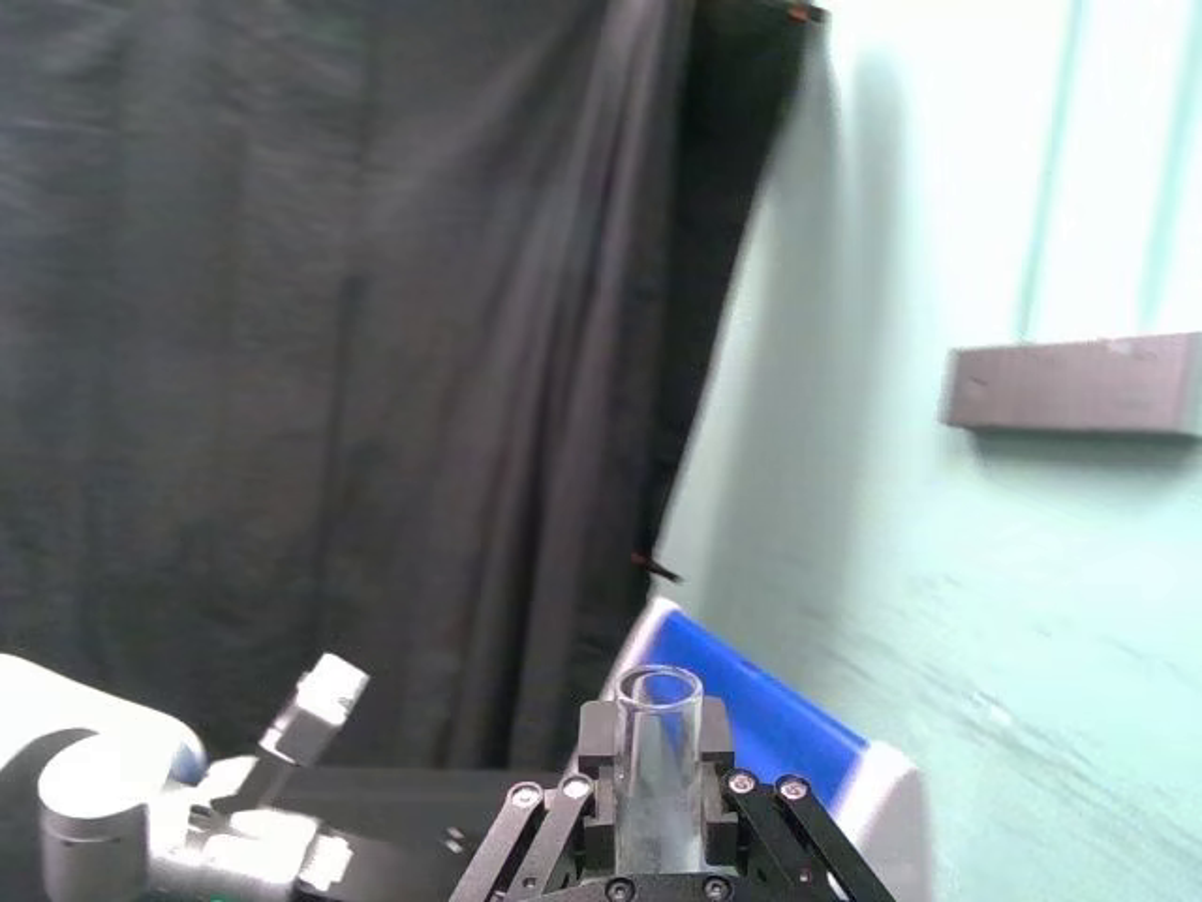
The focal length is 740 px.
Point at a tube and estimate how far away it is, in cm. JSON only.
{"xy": [658, 775], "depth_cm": 14.4}
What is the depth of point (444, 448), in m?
1.26
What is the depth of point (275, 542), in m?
1.24
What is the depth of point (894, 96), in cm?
104.2
